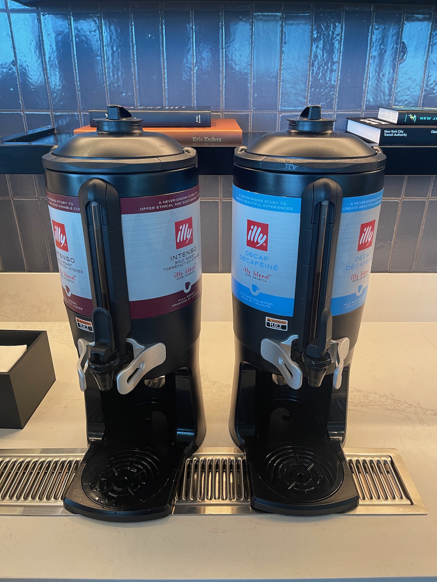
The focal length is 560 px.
1. What is the true 3D distance from the silver dispenser lever at (292, 367) to the orange book at (196, 134)? Answer in centimetres.
It comes to 48.5 cm.
2. I need the length of the silver dispenser lever at (292, 367). Answer in centimetres.
That's around 11.4 cm.
3. Could you tell me whether the label wrap on dispenser at (143, 250) would fit into a gap 42 cm wide?
Yes.
